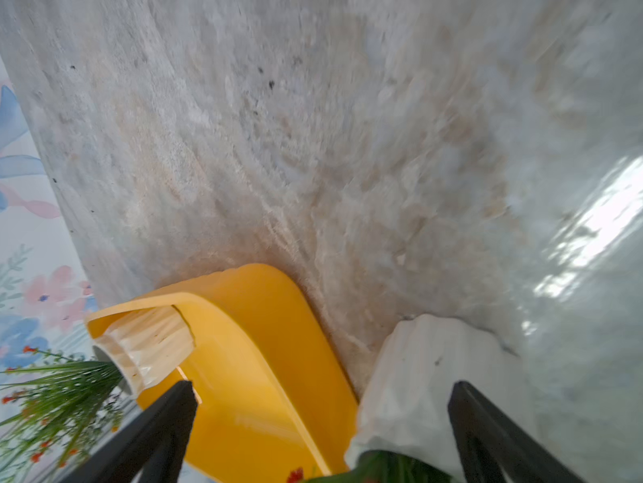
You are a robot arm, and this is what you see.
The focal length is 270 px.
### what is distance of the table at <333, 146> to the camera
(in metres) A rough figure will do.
It's roughly 0.17 metres from the lens.

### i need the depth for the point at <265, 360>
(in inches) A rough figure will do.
Close to 7 inches.

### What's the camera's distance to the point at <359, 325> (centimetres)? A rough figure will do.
22 centimetres.

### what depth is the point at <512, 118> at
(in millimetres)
124 millimetres.

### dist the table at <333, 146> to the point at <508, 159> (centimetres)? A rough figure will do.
Around 10 centimetres.

